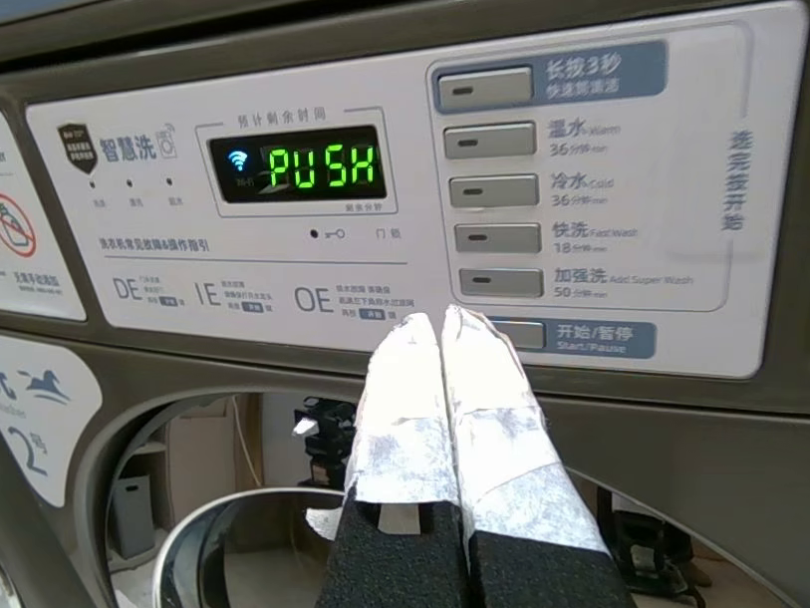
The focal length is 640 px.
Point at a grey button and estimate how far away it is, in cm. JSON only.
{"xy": [486, 89], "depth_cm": 20.2}
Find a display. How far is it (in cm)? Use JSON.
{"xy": [305, 163], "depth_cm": 24.7}
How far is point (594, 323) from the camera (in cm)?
23.0
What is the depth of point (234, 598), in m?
0.559
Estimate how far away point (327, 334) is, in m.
0.283
